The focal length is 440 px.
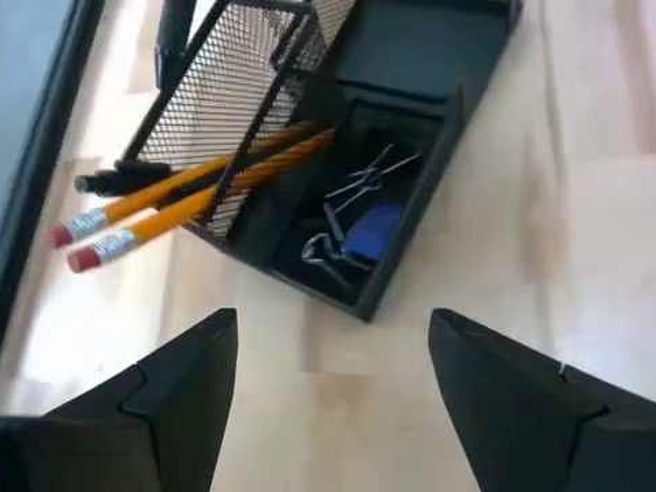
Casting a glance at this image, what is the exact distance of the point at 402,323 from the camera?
236mm

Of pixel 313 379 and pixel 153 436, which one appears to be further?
pixel 313 379

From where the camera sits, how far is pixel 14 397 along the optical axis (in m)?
0.30

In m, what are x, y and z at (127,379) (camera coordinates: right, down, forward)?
(-0.031, 0.021, 0.066)

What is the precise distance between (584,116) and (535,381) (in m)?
0.22

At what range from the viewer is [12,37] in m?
2.01

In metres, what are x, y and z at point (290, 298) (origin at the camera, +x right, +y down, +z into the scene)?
(-0.023, 0.031, 0.260)

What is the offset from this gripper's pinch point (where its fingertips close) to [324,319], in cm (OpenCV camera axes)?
(-0.4, 2.1, 14.0)

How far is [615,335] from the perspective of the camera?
206mm

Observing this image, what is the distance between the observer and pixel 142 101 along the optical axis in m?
0.35

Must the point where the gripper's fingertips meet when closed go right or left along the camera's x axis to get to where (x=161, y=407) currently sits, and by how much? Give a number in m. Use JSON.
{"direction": "left", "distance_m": 0.025}

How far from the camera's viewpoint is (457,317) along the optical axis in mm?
102

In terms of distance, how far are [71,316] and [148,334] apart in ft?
0.24

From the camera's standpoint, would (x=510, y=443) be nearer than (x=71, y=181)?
Yes

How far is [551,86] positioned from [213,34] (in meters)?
0.19

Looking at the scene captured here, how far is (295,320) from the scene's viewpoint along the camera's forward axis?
25.5 centimetres

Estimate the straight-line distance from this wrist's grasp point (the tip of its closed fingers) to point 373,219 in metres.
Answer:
0.13

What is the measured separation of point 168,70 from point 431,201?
0.500ft

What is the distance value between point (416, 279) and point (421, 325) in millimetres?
25

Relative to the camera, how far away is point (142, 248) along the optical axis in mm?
309

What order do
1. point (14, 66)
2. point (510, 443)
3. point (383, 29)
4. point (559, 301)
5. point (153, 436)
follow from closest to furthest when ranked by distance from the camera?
point (153, 436)
point (510, 443)
point (559, 301)
point (383, 29)
point (14, 66)

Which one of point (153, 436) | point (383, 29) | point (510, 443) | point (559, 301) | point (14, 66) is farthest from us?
point (14, 66)

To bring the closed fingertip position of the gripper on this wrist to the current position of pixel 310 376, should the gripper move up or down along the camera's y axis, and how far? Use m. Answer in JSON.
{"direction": "down", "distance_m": 0.051}

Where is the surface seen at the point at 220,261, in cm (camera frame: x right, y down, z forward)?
(-7.1, 1.0, 28.5)

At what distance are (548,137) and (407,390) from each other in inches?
6.09

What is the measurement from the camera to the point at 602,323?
20.8 centimetres
